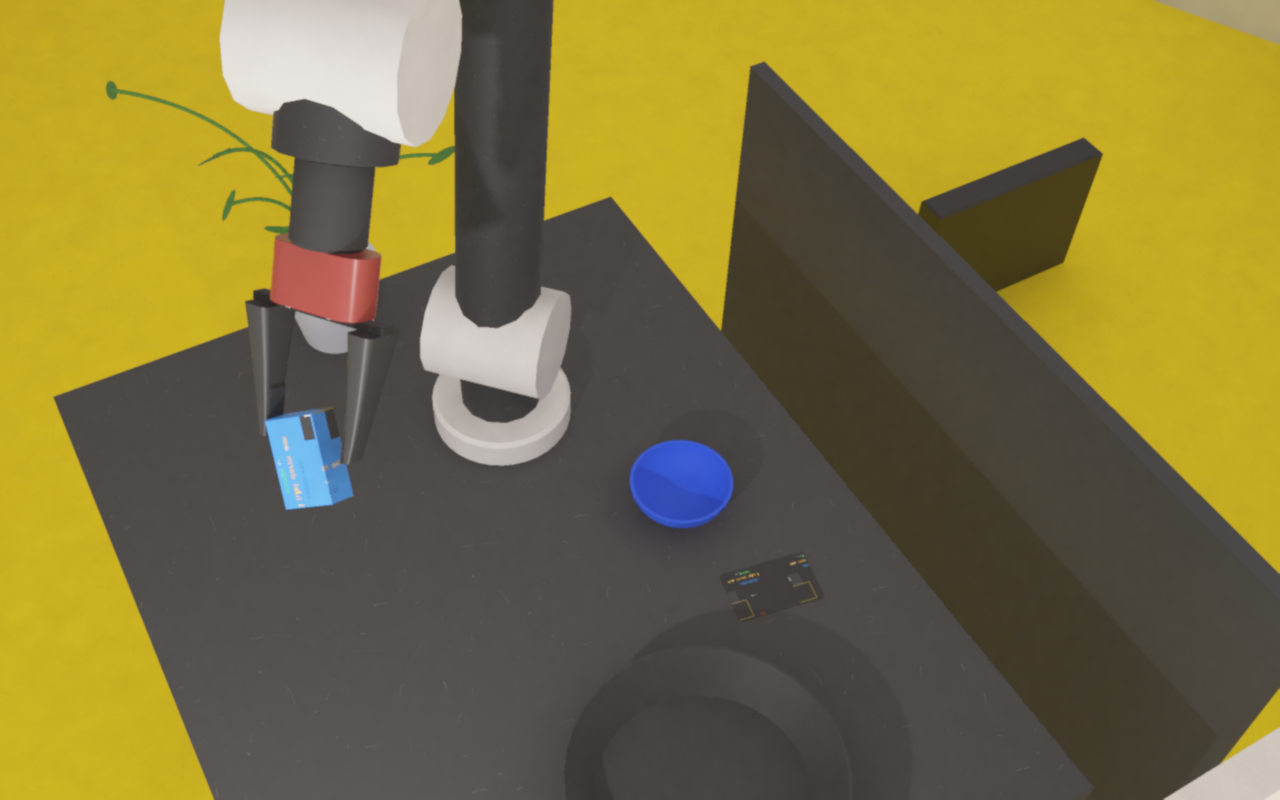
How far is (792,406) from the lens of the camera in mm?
1891

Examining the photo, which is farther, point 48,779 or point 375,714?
point 48,779

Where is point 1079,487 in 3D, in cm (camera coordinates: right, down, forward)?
(43.5, 8.7, 139.0)

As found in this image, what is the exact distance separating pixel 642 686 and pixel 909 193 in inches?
70.66

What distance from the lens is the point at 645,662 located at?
122.1 cm

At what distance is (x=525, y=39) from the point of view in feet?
3.67

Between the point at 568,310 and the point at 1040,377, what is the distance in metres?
0.47

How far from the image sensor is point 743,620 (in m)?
1.30

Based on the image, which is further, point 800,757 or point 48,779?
point 48,779

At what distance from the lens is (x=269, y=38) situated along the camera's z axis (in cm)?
84.1

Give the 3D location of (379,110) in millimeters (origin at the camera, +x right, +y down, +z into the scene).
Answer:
(-157, -175, 847)

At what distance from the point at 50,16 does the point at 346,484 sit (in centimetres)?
255.8

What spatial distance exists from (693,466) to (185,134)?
185.3 centimetres

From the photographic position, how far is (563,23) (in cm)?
313.7

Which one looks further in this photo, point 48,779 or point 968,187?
point 968,187

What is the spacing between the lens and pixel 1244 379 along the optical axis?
8.242 ft

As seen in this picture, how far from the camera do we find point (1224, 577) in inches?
49.18

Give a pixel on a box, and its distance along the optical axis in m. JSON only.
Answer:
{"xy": [309, 458], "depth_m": 0.952}
